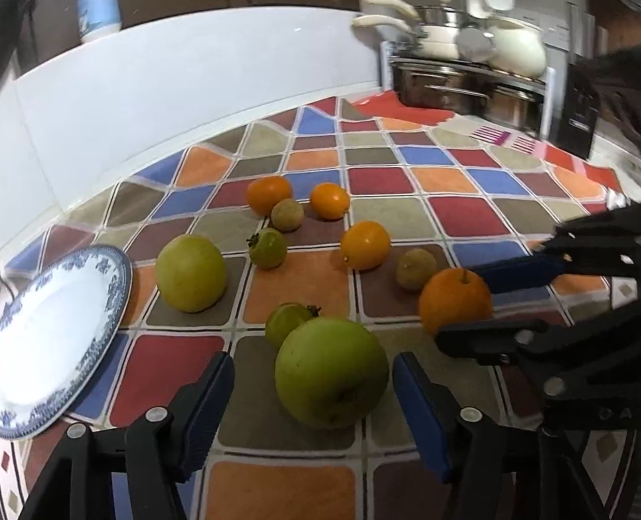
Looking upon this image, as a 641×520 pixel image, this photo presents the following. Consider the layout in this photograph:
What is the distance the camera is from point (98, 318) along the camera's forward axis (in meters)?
0.182

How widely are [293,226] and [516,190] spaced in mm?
265

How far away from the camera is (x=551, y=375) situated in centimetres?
7.0

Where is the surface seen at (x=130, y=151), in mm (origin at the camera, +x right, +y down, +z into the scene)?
(-256, -154, 327)

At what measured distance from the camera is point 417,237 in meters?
0.232

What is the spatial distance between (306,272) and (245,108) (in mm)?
365

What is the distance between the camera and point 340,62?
1.771ft

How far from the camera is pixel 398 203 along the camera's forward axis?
275 millimetres

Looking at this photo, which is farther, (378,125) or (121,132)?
(378,125)

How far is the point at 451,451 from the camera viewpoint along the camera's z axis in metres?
0.061

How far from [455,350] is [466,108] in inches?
25.89

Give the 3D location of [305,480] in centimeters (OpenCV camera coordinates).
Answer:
(-0.6, 9.7, 10.5)

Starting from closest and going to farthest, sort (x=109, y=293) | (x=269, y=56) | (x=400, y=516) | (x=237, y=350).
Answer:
1. (x=400, y=516)
2. (x=237, y=350)
3. (x=109, y=293)
4. (x=269, y=56)

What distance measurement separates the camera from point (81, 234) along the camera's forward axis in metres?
0.283

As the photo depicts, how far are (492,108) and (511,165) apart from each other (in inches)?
12.15

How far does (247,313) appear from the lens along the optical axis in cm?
18.5

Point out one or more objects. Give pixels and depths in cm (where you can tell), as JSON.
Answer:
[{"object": "big green apple", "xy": [331, 372], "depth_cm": 10.5}, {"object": "yellow-green fruit", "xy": [191, 273], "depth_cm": 17.0}, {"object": "rack", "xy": [470, 67], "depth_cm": 47.4}, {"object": "blue-rimmed white plate", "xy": [51, 339]}]

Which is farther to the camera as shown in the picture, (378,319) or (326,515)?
(378,319)
